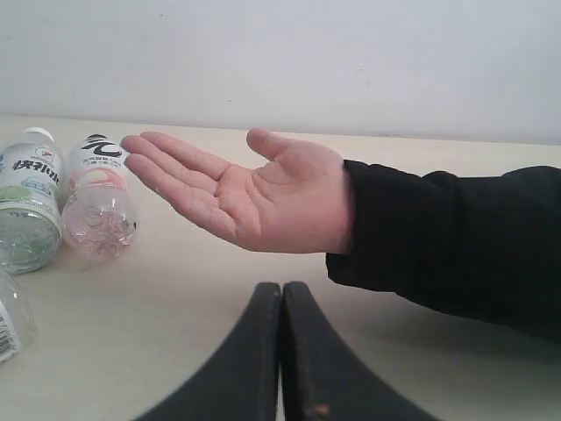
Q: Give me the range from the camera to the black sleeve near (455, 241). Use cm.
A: About 25.4 cm.
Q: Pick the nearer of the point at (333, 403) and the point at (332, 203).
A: Closer: the point at (333, 403)
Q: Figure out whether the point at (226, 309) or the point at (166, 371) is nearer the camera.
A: The point at (166, 371) is closer.
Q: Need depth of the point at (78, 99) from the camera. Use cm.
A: Approximately 68.0 cm.
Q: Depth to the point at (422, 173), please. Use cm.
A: About 57.3 cm from the camera.
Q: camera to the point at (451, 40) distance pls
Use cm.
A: It's roughly 60.0 cm from the lens.
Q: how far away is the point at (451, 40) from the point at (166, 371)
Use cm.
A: That's roughly 54.6 cm.
